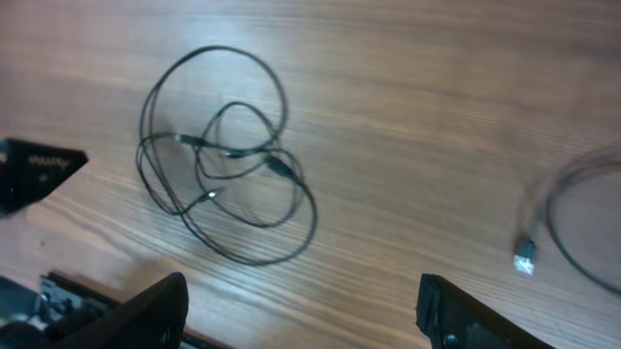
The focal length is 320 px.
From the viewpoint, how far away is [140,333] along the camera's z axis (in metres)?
0.069

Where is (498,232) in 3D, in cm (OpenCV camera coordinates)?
(19.6, 6.0, 32.1)

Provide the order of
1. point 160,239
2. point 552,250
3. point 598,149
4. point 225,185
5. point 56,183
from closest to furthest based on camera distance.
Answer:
point 598,149 → point 552,250 → point 56,183 → point 225,185 → point 160,239

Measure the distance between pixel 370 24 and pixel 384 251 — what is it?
0.252m

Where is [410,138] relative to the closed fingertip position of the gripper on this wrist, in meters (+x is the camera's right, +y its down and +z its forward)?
(0.111, -0.073, 0.243)

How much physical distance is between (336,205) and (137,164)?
304mm

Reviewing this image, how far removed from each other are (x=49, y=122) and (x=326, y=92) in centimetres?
47.2

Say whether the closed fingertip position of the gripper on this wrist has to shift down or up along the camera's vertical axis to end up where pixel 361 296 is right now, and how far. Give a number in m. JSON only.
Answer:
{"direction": "down", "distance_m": 0.113}

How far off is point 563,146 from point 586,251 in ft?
0.339

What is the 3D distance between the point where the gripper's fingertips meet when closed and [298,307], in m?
0.345

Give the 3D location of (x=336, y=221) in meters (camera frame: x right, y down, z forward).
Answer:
(0.034, 0.057, 0.376)

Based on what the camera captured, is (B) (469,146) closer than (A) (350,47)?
Yes

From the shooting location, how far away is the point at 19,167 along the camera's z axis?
0.301 meters

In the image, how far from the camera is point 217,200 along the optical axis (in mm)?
427

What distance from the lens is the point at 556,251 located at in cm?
30.7

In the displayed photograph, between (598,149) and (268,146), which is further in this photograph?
(268,146)

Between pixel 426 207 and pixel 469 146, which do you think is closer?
pixel 469 146

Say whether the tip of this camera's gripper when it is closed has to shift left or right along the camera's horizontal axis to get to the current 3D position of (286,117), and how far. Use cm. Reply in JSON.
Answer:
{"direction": "left", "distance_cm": 2.5}

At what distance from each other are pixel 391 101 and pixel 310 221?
6.67 inches

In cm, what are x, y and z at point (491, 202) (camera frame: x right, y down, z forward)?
(18.8, 2.9, 32.0)

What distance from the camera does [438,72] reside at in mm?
322

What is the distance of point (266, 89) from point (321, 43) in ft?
0.279

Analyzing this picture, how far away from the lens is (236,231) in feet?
1.392

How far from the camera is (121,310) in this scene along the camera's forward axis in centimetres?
6.8

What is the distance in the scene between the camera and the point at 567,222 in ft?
0.986

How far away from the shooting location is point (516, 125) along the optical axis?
1.000ft

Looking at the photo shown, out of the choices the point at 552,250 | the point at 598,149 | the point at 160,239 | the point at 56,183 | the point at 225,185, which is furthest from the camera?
the point at 160,239
